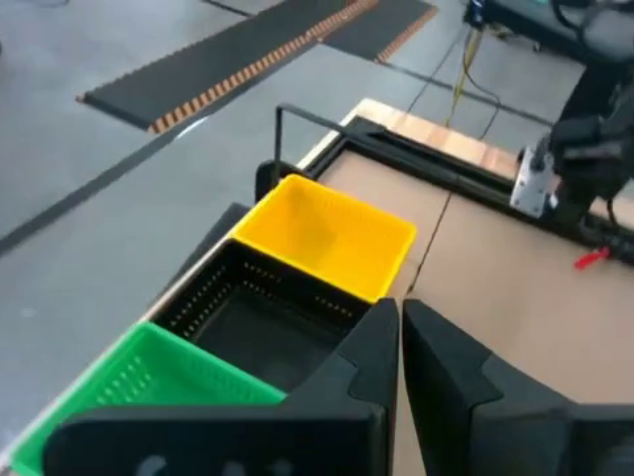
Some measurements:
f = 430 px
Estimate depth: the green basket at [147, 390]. I'd estimate 37.2 cm.
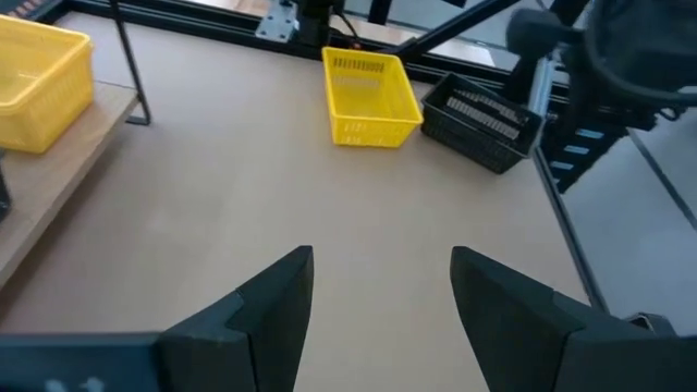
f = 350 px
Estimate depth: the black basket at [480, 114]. I'd estimate 56.3 cm.
